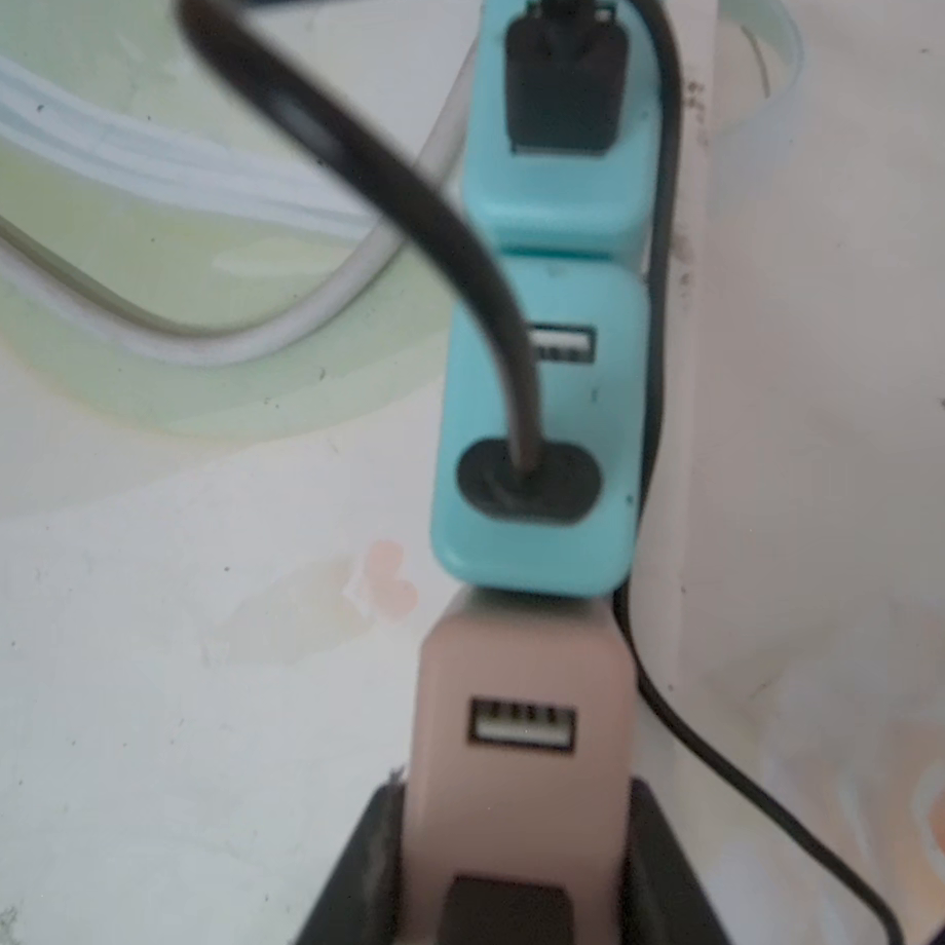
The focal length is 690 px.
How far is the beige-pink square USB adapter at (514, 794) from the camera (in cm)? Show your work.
Actual span ≈ 2.6 cm
Edge pixels: (405, 787), (629, 803)
Span in pixels = √((629 - 405)² + (803 - 787)²) = 225 px
Distance from the camera = focal length × actual span / span in pixels = 690 × 2.6 / 225 = 8.0 cm
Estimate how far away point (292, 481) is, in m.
0.16
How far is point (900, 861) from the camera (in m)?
0.14
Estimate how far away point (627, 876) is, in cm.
7.9
